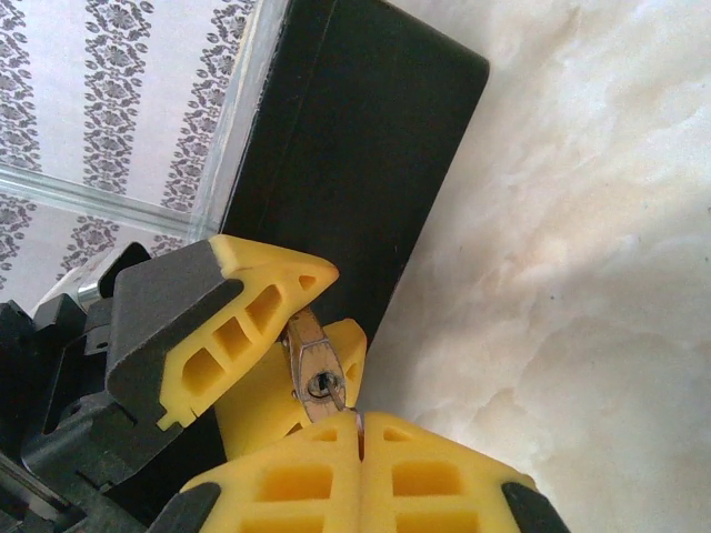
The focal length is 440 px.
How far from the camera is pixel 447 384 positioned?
0.160 metres

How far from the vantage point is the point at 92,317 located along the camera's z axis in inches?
5.19

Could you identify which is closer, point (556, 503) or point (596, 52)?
point (556, 503)

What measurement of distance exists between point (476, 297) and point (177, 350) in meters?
0.102

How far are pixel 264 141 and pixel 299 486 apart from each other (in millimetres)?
128

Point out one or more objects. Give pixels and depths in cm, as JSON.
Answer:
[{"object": "key", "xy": [337, 399], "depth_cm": 12.3}, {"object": "padlock", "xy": [314, 372], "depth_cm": 11.8}]

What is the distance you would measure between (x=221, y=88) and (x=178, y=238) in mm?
371

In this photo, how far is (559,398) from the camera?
0.390ft

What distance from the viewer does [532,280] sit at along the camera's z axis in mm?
136

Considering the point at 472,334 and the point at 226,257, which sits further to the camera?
the point at 472,334

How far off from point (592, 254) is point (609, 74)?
0.182 feet

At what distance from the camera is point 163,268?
0.429ft

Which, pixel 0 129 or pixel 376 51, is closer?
pixel 376 51

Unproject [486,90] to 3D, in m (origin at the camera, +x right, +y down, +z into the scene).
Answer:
(0.054, -0.075, 0.181)

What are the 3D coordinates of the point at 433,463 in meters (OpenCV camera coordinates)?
(0.013, 0.031, 0.071)

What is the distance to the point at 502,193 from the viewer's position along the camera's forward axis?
15.8 cm

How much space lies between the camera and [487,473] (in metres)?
0.066

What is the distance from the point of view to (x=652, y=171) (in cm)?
11.0
